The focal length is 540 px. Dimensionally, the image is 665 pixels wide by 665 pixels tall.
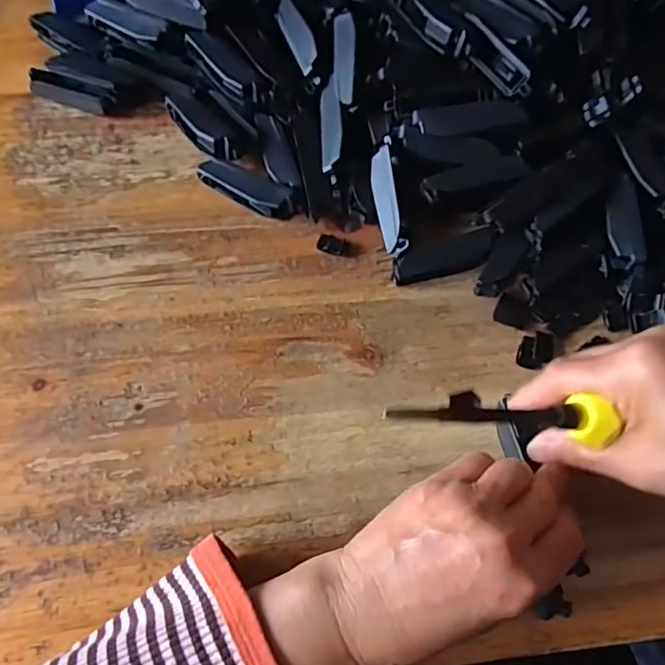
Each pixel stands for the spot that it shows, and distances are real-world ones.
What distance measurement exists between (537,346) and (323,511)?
163 mm

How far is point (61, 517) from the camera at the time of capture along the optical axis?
0.955 ft

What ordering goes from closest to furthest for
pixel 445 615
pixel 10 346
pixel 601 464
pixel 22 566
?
1. pixel 445 615
2. pixel 601 464
3. pixel 22 566
4. pixel 10 346

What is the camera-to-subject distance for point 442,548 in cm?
21.4

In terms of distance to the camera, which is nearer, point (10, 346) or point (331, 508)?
point (331, 508)

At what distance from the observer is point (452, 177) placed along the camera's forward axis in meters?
0.351

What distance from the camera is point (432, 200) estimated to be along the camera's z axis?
0.353 metres

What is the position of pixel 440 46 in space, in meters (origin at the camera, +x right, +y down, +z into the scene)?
(0.070, -0.182, 0.364)

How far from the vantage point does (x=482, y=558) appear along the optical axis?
20.7 centimetres

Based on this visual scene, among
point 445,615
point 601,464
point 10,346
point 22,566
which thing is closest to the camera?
point 445,615

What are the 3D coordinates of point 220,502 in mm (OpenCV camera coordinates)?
(-61, 94, 294)

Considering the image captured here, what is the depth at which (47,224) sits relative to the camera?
0.375m

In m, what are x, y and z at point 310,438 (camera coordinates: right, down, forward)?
(-0.012, 0.062, 0.310)

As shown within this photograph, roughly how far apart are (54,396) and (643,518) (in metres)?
0.339

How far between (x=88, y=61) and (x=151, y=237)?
153 mm

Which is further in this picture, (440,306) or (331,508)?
(440,306)

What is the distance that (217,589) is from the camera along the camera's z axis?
23.2 centimetres

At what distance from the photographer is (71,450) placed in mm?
308

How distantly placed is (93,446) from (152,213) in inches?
6.36

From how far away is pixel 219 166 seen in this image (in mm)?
378

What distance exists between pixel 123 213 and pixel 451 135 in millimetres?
222

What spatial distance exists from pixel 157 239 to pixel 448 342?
202mm

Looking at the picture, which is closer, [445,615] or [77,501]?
[445,615]
